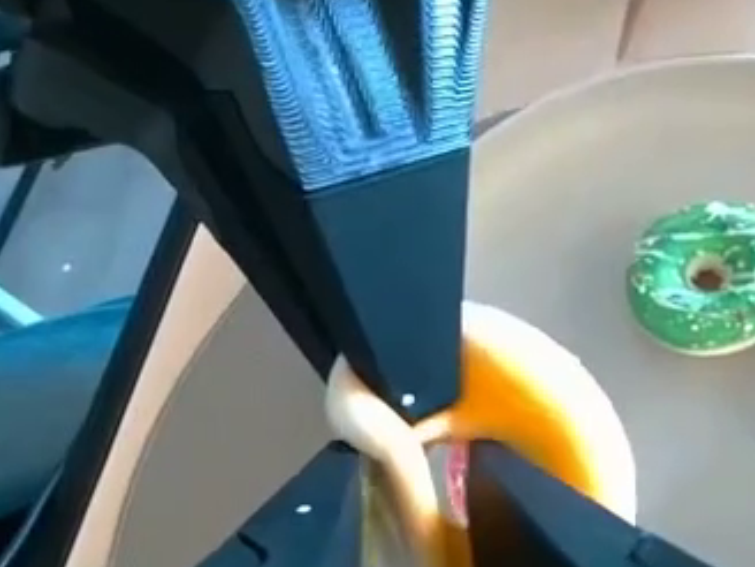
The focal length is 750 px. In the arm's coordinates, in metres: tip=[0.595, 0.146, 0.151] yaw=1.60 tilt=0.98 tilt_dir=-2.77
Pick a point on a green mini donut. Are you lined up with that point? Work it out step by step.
Green mini donut: pixel (714, 275)
Going straight down, the gripper lands at: (421, 471)
Gap right in the picture ≈ 0.055 m
Gap up in the picture ≈ 0.097 m
Picture right, in the arm's axes = (cos(yaw), sin(yaw)) = (cos(1.60), sin(1.60)) = (-0.029, 1.000)
Picture up, in the arm's axes = (-sin(yaw), cos(yaw)) = (-1.000, -0.029)
Move = gap right · picture right + gap up · picture up = 0.055 · (-0.029, 1.000) + 0.097 · (-1.000, -0.029) = (-0.099, 0.052) m
New position = tip + move = (0.595, 0.146) + (-0.099, 0.052) = (0.496, 0.198) m
Length of the move = √((-0.099)² + 0.052²) = 0.112 m
Lined up (within 0.02 m)? 0.112 ≥ 0.02, so no
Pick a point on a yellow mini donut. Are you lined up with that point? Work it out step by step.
Yellow mini donut: pixel (553, 413)
Going straight down, the gripper lands at: (421, 471)
Gap right in the picture ≈ 0.019 m
Gap up in the picture ≈ 0.006 m
Picture right, in the arm's axes = (cos(yaw), sin(yaw)) = (cos(1.60), sin(1.60)) = (-0.029, 1.000)
Picture up, in the arm's axes = (-sin(yaw), cos(yaw)) = (-1.000, -0.029)
Move = gap right · picture right + gap up · picture up = 0.019 · (-0.029, 1.000) + 0.006 · (-1.000, -0.029) = (-0.007, 0.019) m
New position = tip + move = (0.595, 0.146) + (-0.007, 0.019) = (0.588, 0.165) m
Length of the move = √((-0.007)² + 0.019²) = 0.02025 m
Lined up (within 0.02 m)? 0.02025 ≥ 0.02, so no
